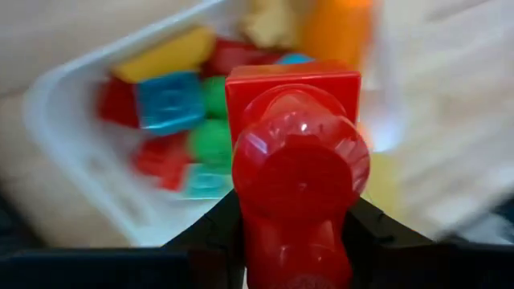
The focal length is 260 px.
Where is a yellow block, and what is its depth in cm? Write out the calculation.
Position in the image: (179, 54)
Endpoints: (125, 80), (214, 39)
Apparent size = sqrt((214 - 125)^2 + (80 - 39)^2) = 98 px
True size ≈ 6.4 cm
Depth = focal length * true size / apparent size = 260 * 6.4 / 98 = 17.0 cm
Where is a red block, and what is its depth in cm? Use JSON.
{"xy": [116, 99], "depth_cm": 18.0}
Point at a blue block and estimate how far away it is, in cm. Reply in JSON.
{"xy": [170, 103], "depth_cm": 16.2}
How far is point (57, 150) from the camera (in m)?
0.19
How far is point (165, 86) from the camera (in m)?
0.16
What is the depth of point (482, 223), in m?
0.46
